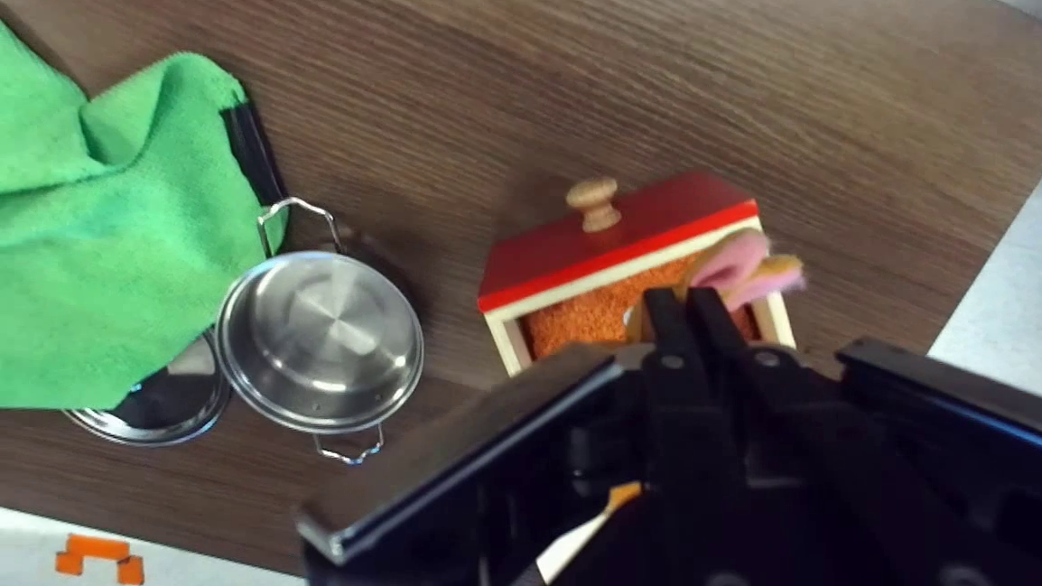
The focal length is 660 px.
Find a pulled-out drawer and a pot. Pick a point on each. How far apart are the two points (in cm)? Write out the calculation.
Pulled-out drawer: pixel (623, 241), depth ≈ 25.6 cm
Pot: pixel (320, 343), depth ≈ 36.5 cm
Offset across the image ≈ 16.8 cm
Depth offset = 36.5 - 25.6 = 10.9 cm
Total distance = sqrt(offset across the image^2 + depth offset^2) = sqrt(16.8^2 + 10.9^2) = 20.0 cm
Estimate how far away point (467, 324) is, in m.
0.365
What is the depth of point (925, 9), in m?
0.317
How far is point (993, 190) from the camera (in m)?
0.352
